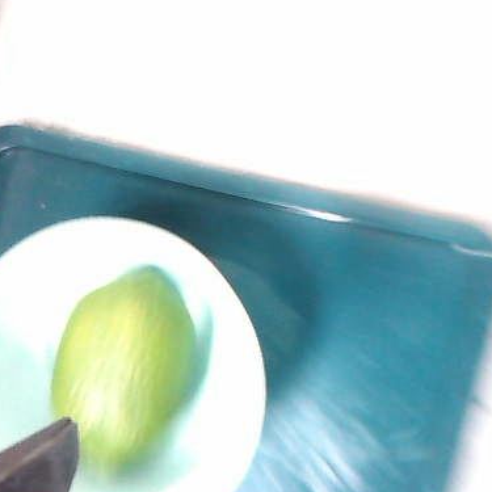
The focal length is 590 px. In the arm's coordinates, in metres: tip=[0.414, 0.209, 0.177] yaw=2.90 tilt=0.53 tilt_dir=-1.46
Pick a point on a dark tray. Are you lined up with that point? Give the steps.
Dark tray: at (368, 295)
Going straight down, the gripper lands at: (357, 398)
Offset right in the image ≈ 0.005 m
Offset up in the image ≈ 0.046 m
Image right, in the arm's axes = (cos(yaw), sin(yaw)) = (cos(2.90), sin(2.90)) = (-0.971, 0.239)
Image up, in the arm's axes = (-sin(yaw), cos(yaw)) = (-0.239, -0.971)
Move = offset right × image right + offset up × image up = 0.005 × (-0.971, 0.239) + 0.046 × (-0.239, -0.971) = (-0.016, -0.043) m
New position = tip + move = (0.414, 0.209) + (-0.016, -0.043) = (0.398, 0.166) m
Distance to move = √((-0.016)² + (-0.043)²) = 0.046 m
Lined up (within 0.02 m)? 0.046 ≥ 0.02, so no
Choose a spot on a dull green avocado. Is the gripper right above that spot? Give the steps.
Dull green avocado: at (125, 353)
Going straight down, the gripper lands at: (357, 398)
Offset right in the image ≈ -0.080 m
Offset up in the image ≈ 0.017 m
Image right, in the arm's axes = (cos(yaw), sin(yaw)) = (cos(2.90), sin(2.90)) = (-0.971, 0.239)
Image up, in the arm's axes = (-sin(yaw), cos(yaw)) = (-0.239, -0.971)
Move = offset right × image right + offset up × image up = -0.080 × (-0.971, 0.239) + 0.017 × (-0.239, -0.971) = (0.074, -0.036) m
New position = tip + move = (0.414, 0.209) + (0.074, -0.036) = (0.488, 0.173) m
Distance to move = √(0.074² + (-0.036)²) = 0.082 m
Lined up (within 0.02 m)? 0.082 ≥ 0.02, so no
